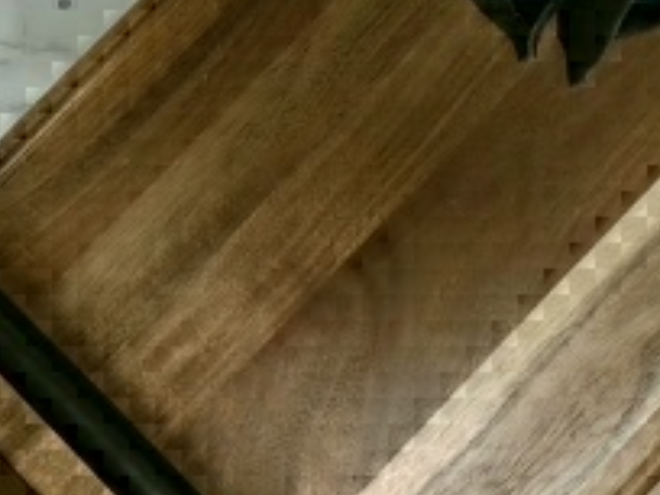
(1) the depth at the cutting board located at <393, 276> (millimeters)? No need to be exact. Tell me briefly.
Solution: That's 432mm.
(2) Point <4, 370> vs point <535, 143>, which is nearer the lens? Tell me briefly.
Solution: point <4, 370>
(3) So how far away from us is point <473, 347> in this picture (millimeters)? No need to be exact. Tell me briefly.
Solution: I'd say 423mm.
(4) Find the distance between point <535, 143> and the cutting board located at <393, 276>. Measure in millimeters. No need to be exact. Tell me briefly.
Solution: roughly 85mm
